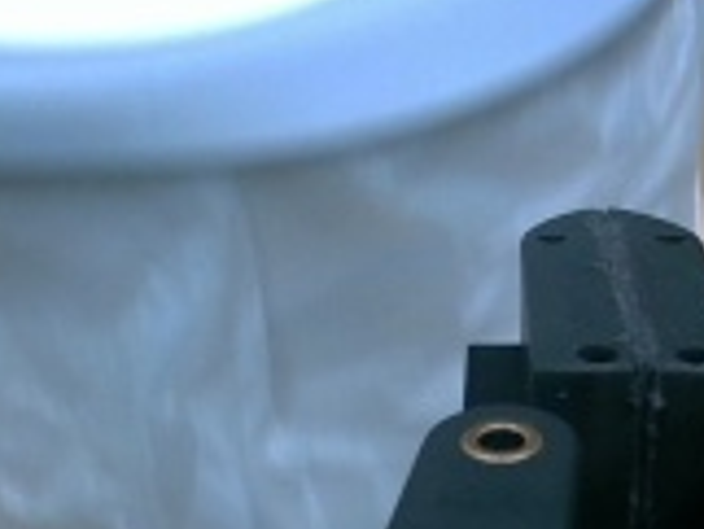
Q1. Let me know the depth of the point at 561,212. Answer in centimetres.
A1. 14.2

Q2. Quick one: the point at 400,128 nearer the lens than the point at 124,478?
A2. Yes.

Q3. What's the camera's distance to the point at 290,360 in centimetres?
A3. 14.5

